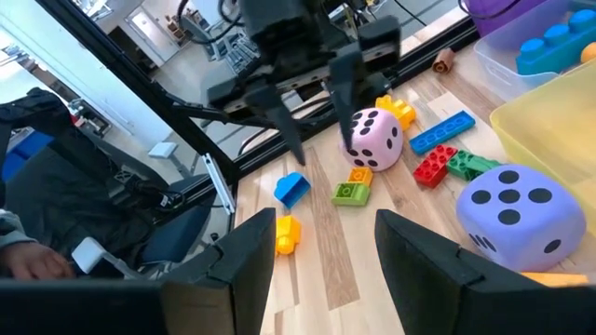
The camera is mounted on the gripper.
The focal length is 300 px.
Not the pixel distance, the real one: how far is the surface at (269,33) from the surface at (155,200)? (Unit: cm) My estimate is 69.1cm.
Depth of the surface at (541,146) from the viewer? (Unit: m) 0.381m.
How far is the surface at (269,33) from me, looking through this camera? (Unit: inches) That's 9.7in.
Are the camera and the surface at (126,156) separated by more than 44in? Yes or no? yes
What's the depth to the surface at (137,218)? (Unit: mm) Estimated at 1523mm.
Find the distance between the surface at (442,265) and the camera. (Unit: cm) Depth: 6.6cm.
